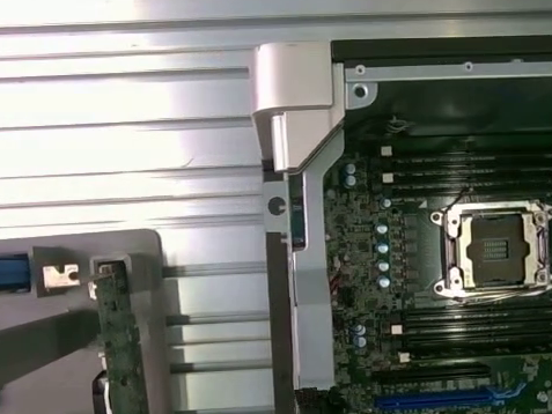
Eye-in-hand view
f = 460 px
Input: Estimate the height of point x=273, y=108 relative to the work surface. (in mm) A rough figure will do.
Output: 165 mm
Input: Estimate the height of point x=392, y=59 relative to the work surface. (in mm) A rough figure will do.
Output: 165 mm
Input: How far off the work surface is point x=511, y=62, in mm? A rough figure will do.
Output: 164 mm
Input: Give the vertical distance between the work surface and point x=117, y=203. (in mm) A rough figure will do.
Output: 0 mm
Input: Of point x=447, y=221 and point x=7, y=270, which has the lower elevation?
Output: Point x=447, y=221
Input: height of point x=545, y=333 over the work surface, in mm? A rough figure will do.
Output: 19 mm
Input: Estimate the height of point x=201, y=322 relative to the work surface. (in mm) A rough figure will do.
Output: 0 mm
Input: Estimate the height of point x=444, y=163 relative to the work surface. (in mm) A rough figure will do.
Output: 18 mm
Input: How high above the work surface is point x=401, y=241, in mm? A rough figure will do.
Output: 17 mm
